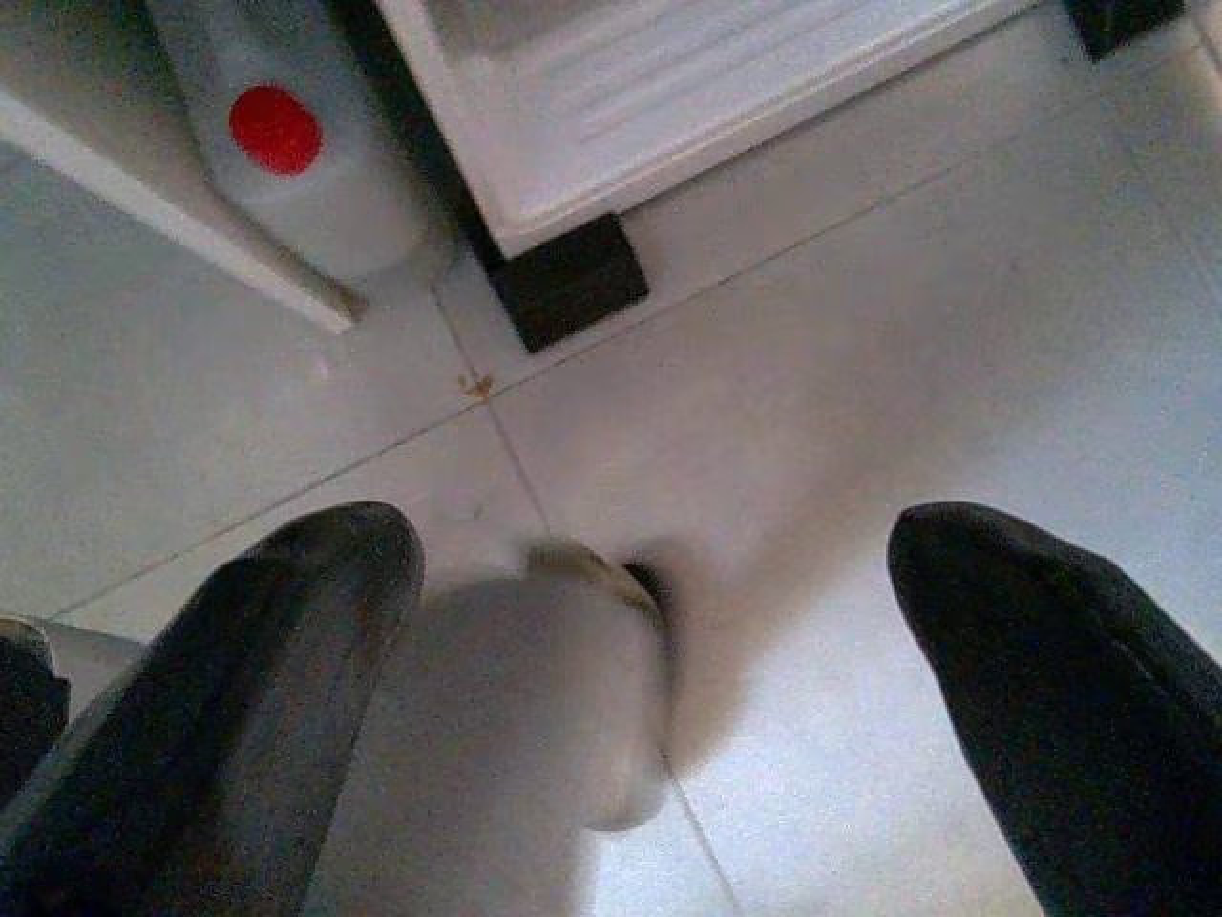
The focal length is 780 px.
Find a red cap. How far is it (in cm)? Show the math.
Position in the image: (289, 144)
Edge pixels: (251, 157), (299, 103)
Apparent span = √((299 - 251)² + (157 - 103)²) = 72 px
True span ≈ 3.7 cm
Depth = focal length × true span / apparent span = 780 × 3.7 / 72 = 40.1 cm
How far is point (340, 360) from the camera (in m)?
0.62
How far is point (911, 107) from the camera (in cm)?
59.6
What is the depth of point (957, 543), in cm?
8.7
